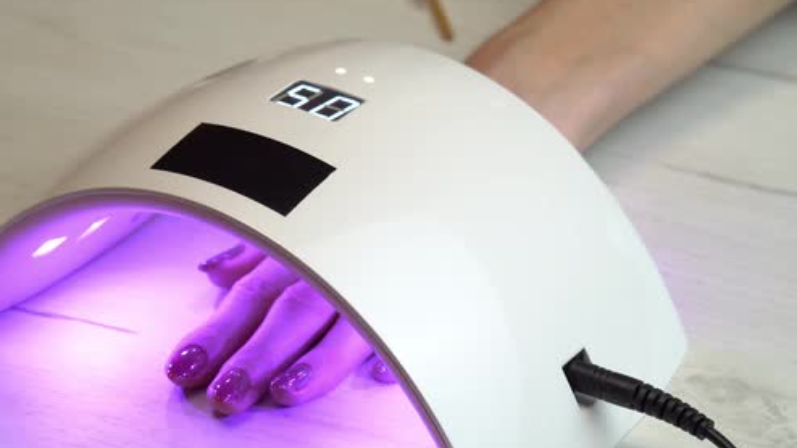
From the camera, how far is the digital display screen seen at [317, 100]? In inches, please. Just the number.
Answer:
23.4
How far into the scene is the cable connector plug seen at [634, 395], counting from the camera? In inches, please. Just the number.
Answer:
22.8
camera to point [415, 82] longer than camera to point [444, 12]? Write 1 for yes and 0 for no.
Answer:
0
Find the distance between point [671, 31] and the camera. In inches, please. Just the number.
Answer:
29.7
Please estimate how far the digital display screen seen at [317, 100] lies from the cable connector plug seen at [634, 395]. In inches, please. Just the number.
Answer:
4.6
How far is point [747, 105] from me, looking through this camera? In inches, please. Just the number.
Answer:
29.5
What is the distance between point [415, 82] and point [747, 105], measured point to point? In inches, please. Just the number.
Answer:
7.4
